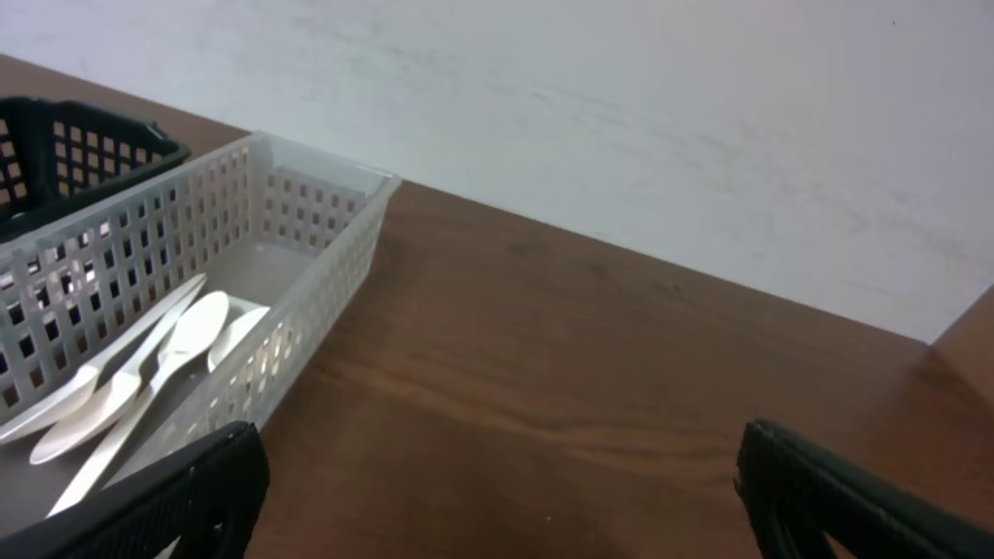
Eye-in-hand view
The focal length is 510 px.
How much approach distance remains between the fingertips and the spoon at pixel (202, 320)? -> Approximately 20.1 centimetres.
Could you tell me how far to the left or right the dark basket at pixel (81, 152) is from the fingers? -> 30.0 centimetres left.
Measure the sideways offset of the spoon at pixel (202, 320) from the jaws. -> 18.3 centimetres left.
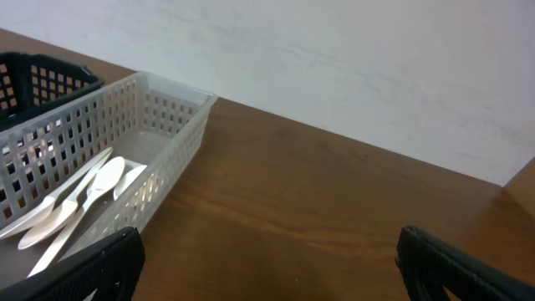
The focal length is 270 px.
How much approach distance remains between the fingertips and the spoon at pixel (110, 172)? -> Approximately 20.1 centimetres.
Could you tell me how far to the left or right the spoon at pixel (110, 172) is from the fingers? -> 18.1 centimetres left.
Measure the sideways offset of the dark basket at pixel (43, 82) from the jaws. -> 31.0 centimetres left.
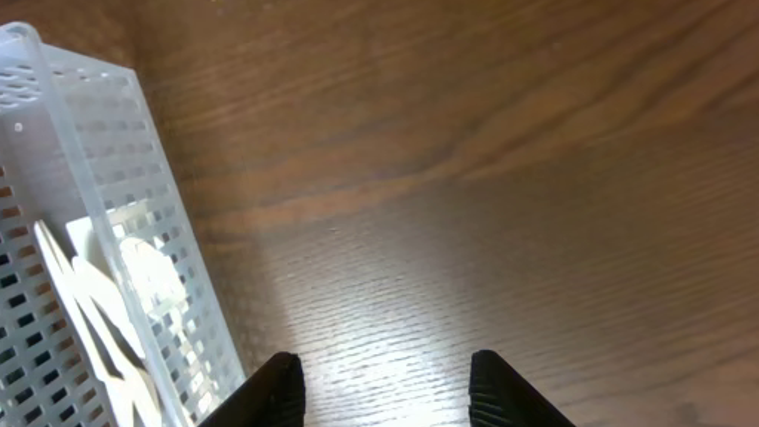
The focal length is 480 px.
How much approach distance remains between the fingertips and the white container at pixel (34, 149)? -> Approximately 22.9 centimetres.
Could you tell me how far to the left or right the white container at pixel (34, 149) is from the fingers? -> 22.7 centimetres left.
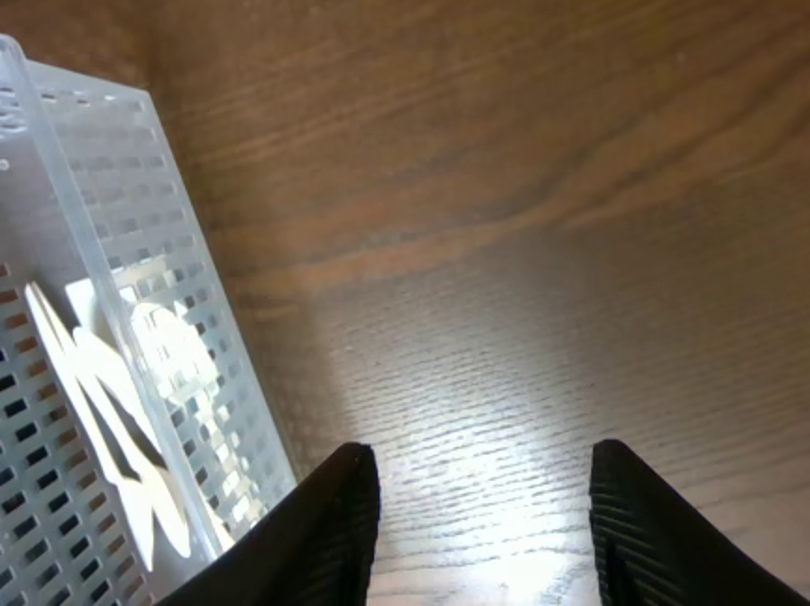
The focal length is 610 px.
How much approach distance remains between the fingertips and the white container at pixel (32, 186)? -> Approximately 22.9 centimetres.
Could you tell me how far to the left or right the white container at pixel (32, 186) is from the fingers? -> 23.1 centimetres left.
